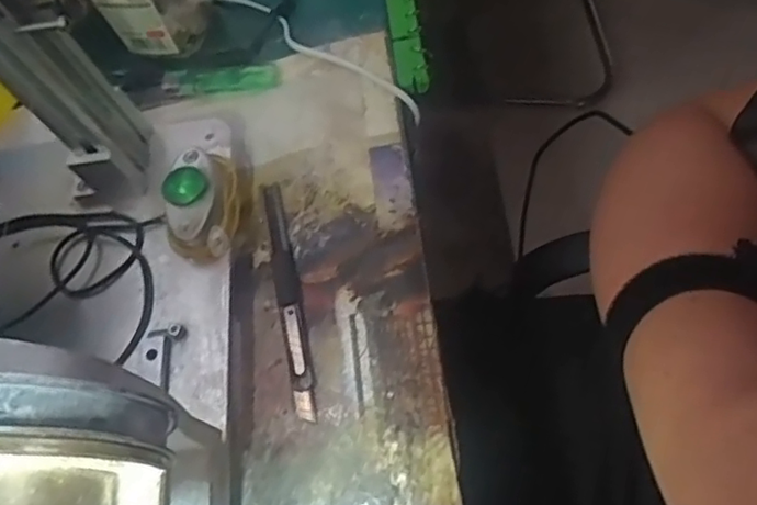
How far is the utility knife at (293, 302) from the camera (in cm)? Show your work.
Edge pixels: (270, 184), (310, 422)
Physical size across the line of sight ≈ 13.5 cm
Size in pixels = sqrt((310 - 270)^2 + (422 - 184)^2) = 241 px
Focal length ≈ 660 px
Distance from the camera = focal length * physical size / size in pixels = 660 * 13.5 / 241 = 37.0 cm
